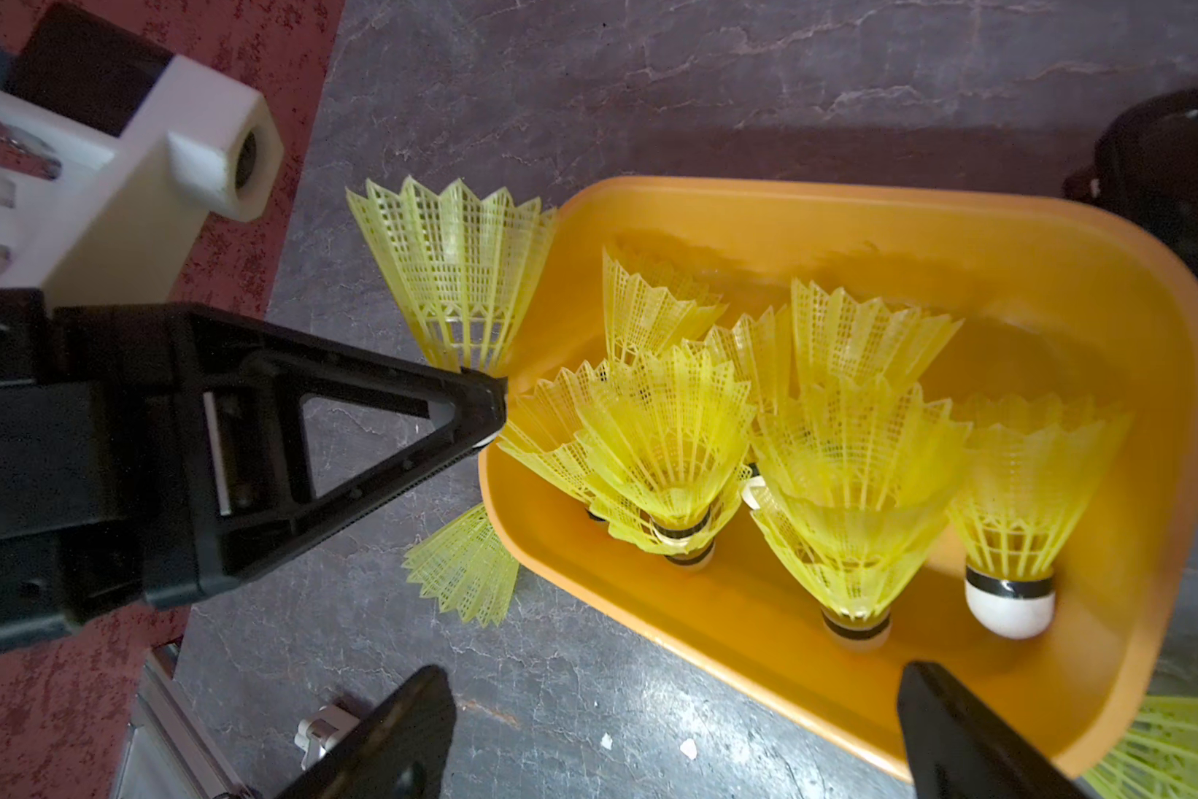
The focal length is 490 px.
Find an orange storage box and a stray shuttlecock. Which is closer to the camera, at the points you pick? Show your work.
Orange storage box: at (1084, 308), depth ≈ 16.0 cm
Stray shuttlecock: at (461, 563), depth ≈ 26.2 cm
Compare the depths: 16.0 < 26.2
Answer: orange storage box
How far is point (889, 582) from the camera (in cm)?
15.3
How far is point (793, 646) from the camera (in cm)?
19.2
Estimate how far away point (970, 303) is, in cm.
19.4
